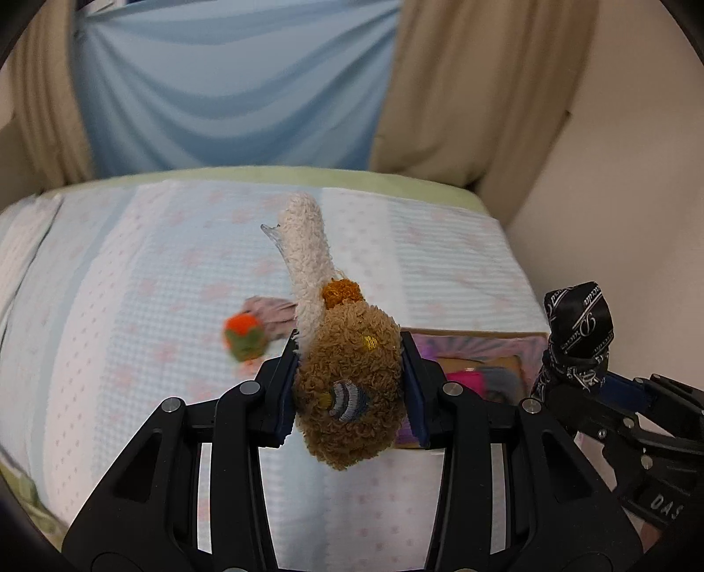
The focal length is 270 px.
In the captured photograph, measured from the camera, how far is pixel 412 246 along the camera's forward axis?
654 millimetres

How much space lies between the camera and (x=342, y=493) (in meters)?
0.30

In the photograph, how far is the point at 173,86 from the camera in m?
0.58

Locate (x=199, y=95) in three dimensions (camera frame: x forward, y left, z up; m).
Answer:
(0.636, 0.492, 0.580)

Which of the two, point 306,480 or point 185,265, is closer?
point 306,480

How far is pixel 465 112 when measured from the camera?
23.60 inches

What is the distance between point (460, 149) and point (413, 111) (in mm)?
177

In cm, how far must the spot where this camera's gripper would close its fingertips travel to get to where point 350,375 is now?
4.2

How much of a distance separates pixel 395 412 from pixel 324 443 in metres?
0.03

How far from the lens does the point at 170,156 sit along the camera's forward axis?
760 millimetres

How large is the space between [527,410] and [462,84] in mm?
767

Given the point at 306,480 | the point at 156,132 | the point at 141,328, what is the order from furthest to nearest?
the point at 156,132
the point at 141,328
the point at 306,480

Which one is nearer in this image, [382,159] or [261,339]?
[261,339]

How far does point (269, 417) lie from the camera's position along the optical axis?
0.223 ft

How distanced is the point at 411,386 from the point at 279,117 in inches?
36.46

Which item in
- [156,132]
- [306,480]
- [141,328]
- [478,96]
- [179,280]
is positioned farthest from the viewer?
[156,132]

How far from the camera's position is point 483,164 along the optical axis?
0.73 m

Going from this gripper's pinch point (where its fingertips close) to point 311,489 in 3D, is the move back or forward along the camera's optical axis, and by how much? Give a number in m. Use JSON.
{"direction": "forward", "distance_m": 0.167}

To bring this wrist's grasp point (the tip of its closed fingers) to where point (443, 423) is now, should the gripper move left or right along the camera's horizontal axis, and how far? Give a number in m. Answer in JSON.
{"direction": "right", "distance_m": 0.026}

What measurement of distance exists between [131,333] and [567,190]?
114.8 centimetres

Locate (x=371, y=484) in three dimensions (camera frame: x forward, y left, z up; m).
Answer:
(0.314, -0.031, -0.315)

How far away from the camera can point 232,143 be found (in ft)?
2.63

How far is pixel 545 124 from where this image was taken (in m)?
0.58

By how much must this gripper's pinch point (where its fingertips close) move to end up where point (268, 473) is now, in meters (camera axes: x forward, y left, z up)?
(0.171, 0.119, -0.255)

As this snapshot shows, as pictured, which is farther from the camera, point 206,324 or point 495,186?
point 495,186

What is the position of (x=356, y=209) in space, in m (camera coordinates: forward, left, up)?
(0.706, -0.014, 0.172)

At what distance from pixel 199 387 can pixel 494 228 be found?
35.11 inches
